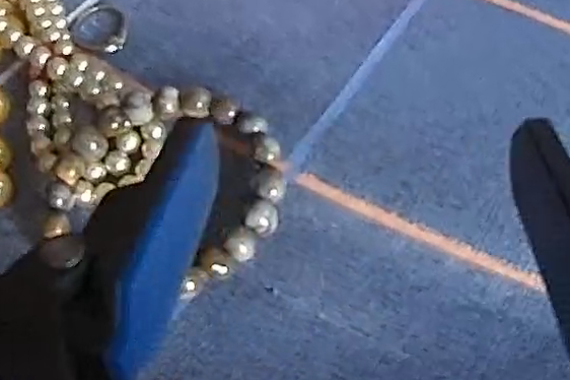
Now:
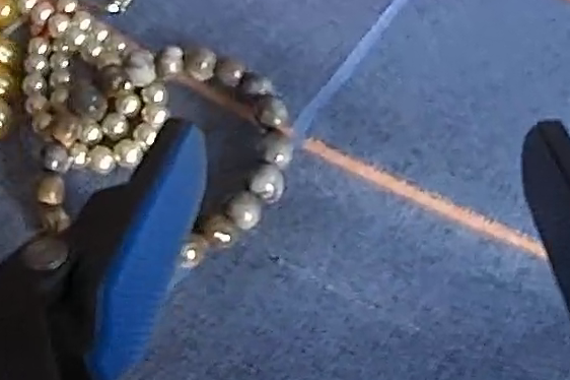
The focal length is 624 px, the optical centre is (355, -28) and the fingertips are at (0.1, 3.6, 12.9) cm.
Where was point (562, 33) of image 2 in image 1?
[552, 62]
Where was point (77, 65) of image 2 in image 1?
[77, 105]
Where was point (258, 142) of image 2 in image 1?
[253, 177]
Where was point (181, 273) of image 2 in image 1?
[182, 303]
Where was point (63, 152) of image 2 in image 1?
[67, 191]
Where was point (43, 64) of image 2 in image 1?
[44, 106]
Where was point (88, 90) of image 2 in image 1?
[88, 131]
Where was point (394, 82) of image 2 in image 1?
[385, 116]
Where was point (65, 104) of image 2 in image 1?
[67, 144]
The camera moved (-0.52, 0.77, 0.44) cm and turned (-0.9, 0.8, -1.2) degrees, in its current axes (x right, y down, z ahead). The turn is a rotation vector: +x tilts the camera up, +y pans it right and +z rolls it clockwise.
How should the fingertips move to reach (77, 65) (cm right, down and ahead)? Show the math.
In image 1: (77, 105)
Lens distortion: too large to triangulate
Estimated depth ≈ 15.0 cm
Right of the camera ≈ -7.2 cm
Down from the camera ≈ 2.4 cm
Offset = (right, down, depth) − fingertips = (-7.2, 2.4, 15.0) − (0.1, 3.6, 12.9) = (-7.3, -1.2, 2.1) cm
Would the fingertips close on that exact spot? no
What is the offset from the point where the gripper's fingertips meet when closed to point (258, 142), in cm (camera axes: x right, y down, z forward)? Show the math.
In image 1: (253, 177)
Lens distortion: too large to triangulate
Estimated depth ≈ 14.2 cm
Right of the camera ≈ -2.3 cm
Down from the camera ≈ 4.0 cm
Offset = (right, down, depth) − fingertips = (-2.3, 4.0, 14.2) − (0.1, 3.6, 12.9) = (-2.4, 0.4, 1.3) cm
Would the fingertips close on that exact spot? maybe
